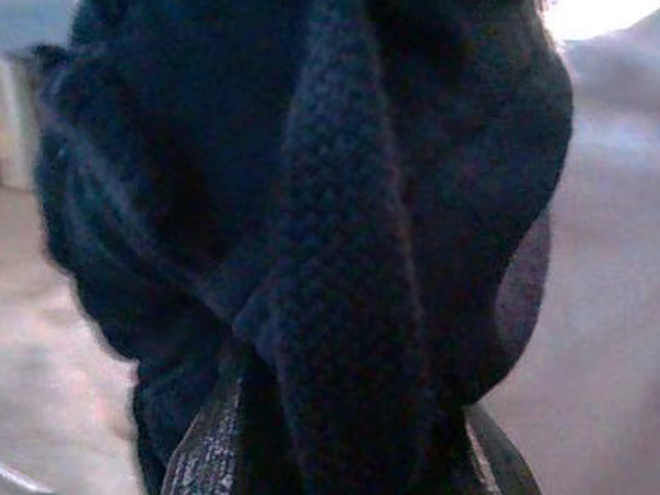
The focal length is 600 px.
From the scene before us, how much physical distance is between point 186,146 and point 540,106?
43 mm

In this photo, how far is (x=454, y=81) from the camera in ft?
0.22

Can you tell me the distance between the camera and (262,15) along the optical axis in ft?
0.23

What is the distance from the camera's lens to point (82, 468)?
885mm

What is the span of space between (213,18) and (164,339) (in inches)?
2.28

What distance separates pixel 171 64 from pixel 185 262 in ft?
0.08

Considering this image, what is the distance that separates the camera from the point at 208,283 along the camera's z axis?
7.6cm

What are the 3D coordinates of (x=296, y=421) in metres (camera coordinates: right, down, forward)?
(-0.003, 0.017, 0.059)

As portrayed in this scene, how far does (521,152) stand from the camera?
0.07 metres

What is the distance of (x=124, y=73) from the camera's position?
0.253 feet

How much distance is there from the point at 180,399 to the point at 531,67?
0.08 metres

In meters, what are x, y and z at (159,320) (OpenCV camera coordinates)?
(-0.030, 0.013, 0.104)

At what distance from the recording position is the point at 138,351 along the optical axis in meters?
0.11

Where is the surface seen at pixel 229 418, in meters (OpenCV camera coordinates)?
(-0.011, 0.018, 0.062)

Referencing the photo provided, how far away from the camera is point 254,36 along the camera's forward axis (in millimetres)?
70

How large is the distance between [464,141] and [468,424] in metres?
0.03

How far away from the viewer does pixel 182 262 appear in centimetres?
7.6
